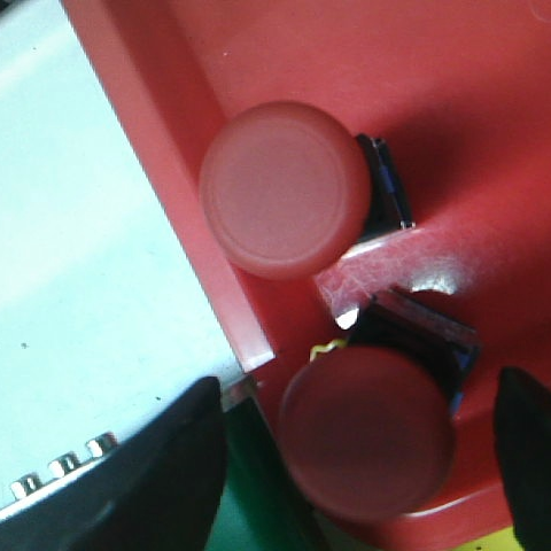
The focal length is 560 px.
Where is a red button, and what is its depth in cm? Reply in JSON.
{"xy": [285, 180], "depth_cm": 12.0}
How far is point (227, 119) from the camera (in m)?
0.20
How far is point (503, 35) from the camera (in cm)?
18.4
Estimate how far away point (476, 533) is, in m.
0.16
